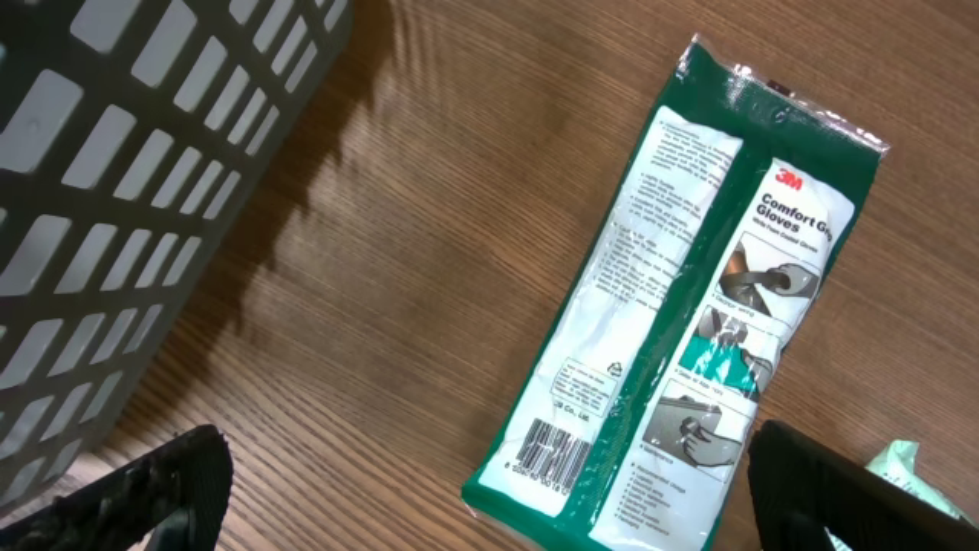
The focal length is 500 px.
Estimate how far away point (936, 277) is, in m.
0.300
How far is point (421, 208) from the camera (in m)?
0.290
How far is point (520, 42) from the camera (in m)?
0.298
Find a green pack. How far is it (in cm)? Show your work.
Location: (603, 475)
Edge pixels: (581, 272), (775, 369)
Span in pixels = √((775 − 581)² + (369 − 272)²) = 217 px
Real span ≈ 12.2 cm
Distance from the camera = focal length × real span ÷ span in pixels = 500 × 12.2 ÷ 217 = 28.1 cm
